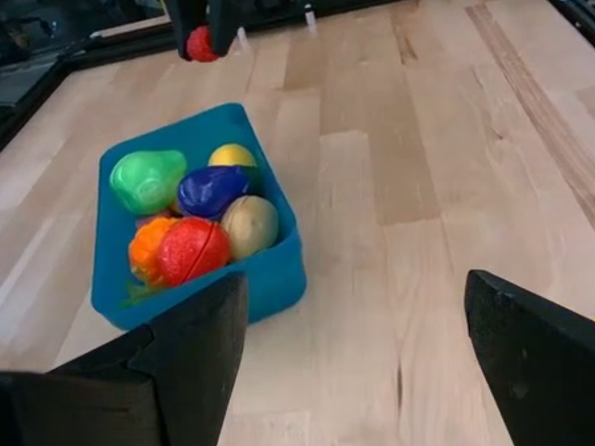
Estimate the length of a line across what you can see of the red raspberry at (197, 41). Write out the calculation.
True size ≈ 2.2 cm
Edges: (194, 30), (205, 61)
Size in the image = √((205 − 194)² + (61 − 30)²) = 33 px
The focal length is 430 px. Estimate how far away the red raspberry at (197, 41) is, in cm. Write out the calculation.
Distance from the camera = focal length × true size / size in the image = 430 × 2.2 / 33 = 28.7 cm
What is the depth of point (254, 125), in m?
0.462
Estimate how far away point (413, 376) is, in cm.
23.5
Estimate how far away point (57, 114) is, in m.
0.600
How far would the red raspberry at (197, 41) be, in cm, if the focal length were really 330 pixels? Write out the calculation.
Distance from the camera = focal length × true size / size in the image = 330 × 2.2 / 33 = 22.0 cm
